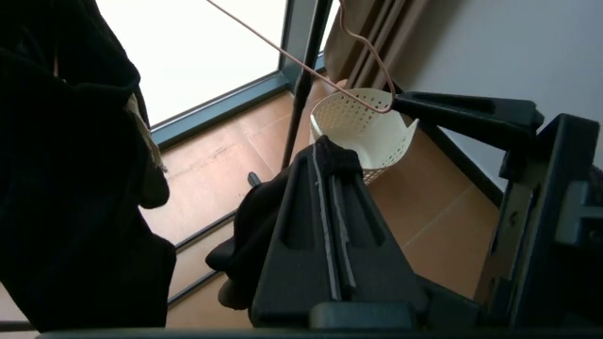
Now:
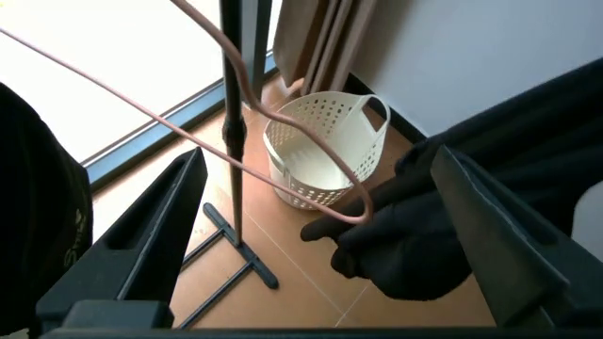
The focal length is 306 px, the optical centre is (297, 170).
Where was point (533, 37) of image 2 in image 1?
[561, 56]
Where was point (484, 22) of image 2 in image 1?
[517, 40]
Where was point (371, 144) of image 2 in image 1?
[402, 138]
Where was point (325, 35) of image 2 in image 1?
[372, 40]
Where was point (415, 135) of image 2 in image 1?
[444, 141]
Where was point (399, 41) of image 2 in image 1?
[438, 53]
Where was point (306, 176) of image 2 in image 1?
hidden
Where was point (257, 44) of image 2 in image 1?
[312, 43]
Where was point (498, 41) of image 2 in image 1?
[528, 58]
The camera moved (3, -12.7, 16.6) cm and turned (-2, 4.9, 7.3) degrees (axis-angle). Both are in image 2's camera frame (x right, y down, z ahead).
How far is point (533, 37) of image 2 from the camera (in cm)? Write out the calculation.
Same point in image 1: (561, 56)
Lens distortion: small
Without the rotation = (561, 56) rotated by (2, -4.9, -7.3) degrees = (506, 22)
Disparity in x = 506 - 533 = -27 px
Pixels from centre = 506 - 297 = 209 px
Depth = (focal length · move right - pixels from centre · move ahead) / disparity = (306 · 3 - 209 · 16.6) / (-27) = (918 - 3469.4) / (-27) = -2551.4 / (-27) = 94.5 cm
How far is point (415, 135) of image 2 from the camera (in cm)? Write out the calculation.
Same point in image 1: (444, 141)
Lens distortion: small
Without the rotation = (444, 141) rotated by (2, -4.9, -7.3) degrees = (408, 115)
Disparity in y = 115 - 135 = -20 px
Pixels from centre = 115 - 170 = -55 px
Depth = (focal length · move down - pixels from centre · move ahead) / disparity = (306 · (-12.7) - (-55) · 16.6) / (-20) = (-3886.2 - (-913)) / (-20) = -2973.2 / (-20) = 148.7 cm
